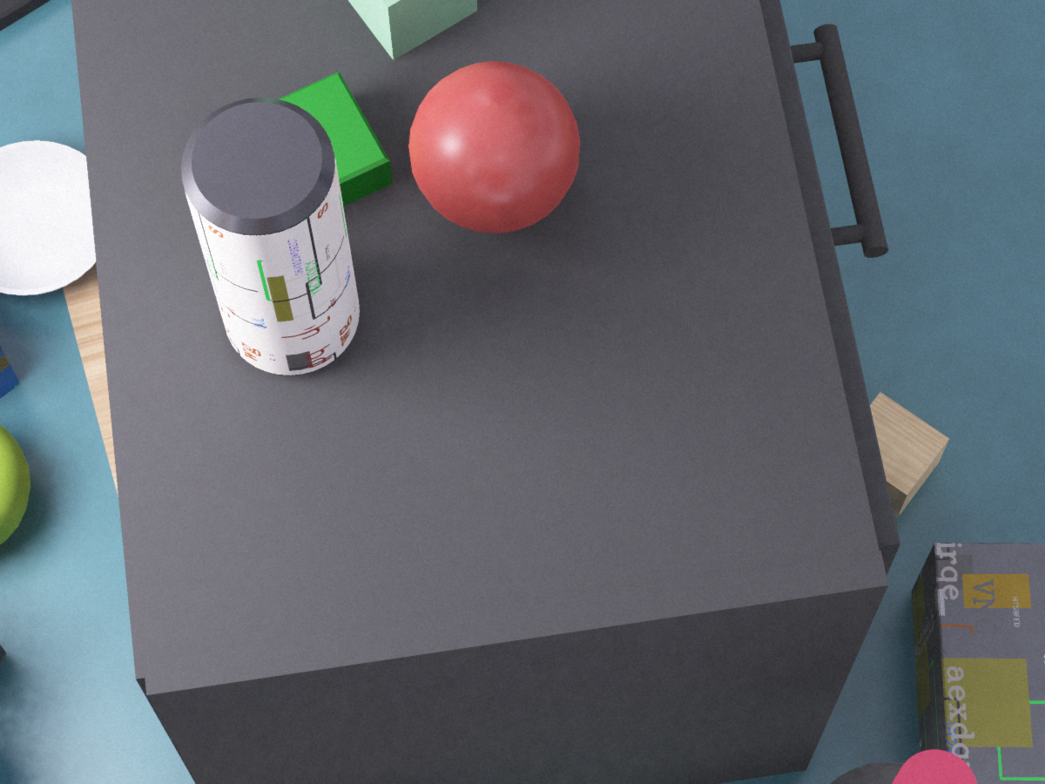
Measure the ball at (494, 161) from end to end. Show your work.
Real span ≈ 6.5 cm
Edge pixels: (494, 62), (494, 233)
Span in the image = 233 - 62 = 171 px
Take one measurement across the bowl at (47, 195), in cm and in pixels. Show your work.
Real span ≈ 8.3 cm
Edge pixels: (47, 142), (47, 292)
Span in the image = 292 - 142 = 150 px
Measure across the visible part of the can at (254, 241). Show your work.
Real span ≈ 5.1 cm
Edge pixels: (204, 254), (344, 219)
Span in the image = sqrt((344 - 204)^2 + (254 - 219)^2) = 144 px
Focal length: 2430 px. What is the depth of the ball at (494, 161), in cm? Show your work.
Depth = focal length * real span / span in the image = 2430 * 6.5 / 171 = 92.4 cm
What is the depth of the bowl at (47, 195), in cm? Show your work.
Depth = focal length * real span / span in the image = 2430 * 8.3 / 150 = 134.5 cm
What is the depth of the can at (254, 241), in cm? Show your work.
Depth = focal length * real span / span in the image = 2430 * 5.1 / 144 = 86.1 cm
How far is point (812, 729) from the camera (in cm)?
111.6
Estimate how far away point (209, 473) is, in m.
0.94
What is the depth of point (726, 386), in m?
0.95
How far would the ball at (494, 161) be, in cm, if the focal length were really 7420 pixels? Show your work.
Depth = focal length * real span / span in the image = 7420 * 6.5 / 171 = 282.0 cm
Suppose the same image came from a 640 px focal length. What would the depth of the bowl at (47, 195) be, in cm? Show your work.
Depth = focal length * real span / span in the image = 640 * 8.3 / 150 = 35.4 cm
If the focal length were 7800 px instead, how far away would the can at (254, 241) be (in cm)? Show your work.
Depth = focal length * real span / span in the image = 7800 * 5.1 / 144 = 276.2 cm
